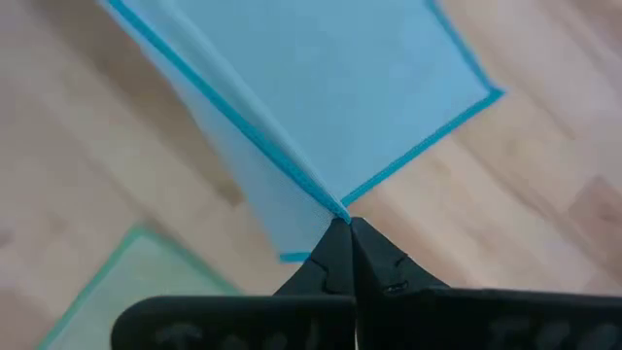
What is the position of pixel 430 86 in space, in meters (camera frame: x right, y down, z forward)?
(0.091, -0.070, 0.241)

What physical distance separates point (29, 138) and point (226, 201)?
14.3cm

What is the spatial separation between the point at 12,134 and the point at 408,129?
0.282 metres

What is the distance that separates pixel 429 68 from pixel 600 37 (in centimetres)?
14.8

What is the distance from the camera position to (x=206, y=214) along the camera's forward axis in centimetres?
22.5

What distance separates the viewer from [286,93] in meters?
0.233

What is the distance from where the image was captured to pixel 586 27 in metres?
0.254

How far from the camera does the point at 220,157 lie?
0.228 metres

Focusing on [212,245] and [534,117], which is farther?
[534,117]

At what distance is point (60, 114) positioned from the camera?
8.67 inches

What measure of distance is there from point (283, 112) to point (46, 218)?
0.180 metres

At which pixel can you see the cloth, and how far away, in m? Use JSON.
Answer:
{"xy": [321, 87], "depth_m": 0.235}

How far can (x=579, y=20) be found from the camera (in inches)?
10.01

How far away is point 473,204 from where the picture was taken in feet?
0.787

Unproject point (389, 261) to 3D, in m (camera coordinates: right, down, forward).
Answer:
(0.018, 0.019, 0.073)

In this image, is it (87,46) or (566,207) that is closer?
(87,46)

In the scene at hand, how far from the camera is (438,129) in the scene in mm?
240
